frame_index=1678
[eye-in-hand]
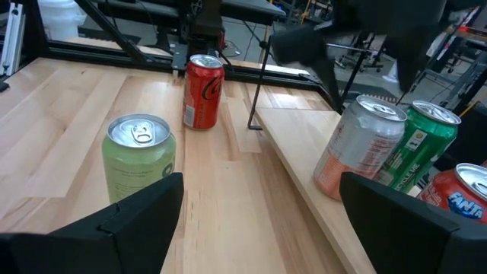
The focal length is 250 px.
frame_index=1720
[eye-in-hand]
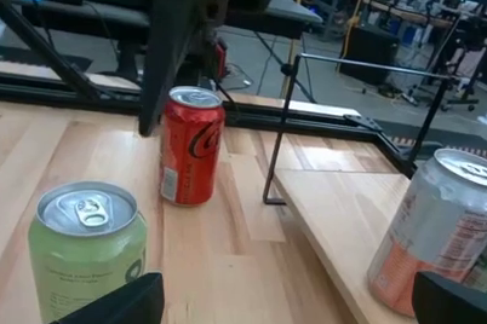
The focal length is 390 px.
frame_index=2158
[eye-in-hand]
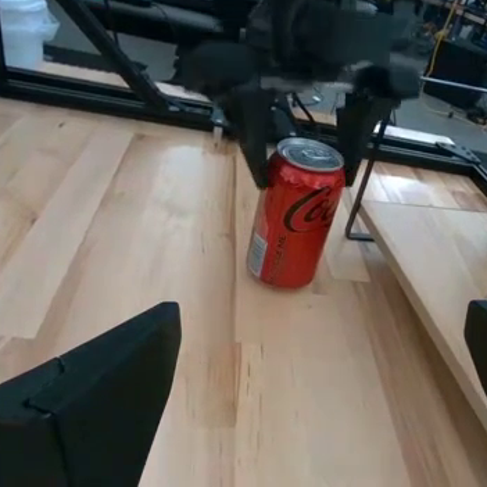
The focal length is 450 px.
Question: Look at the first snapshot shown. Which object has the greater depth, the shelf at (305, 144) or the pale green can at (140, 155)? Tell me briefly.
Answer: The shelf.

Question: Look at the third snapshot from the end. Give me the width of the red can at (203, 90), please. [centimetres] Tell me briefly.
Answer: About 6.0 centimeters, judging by the image.

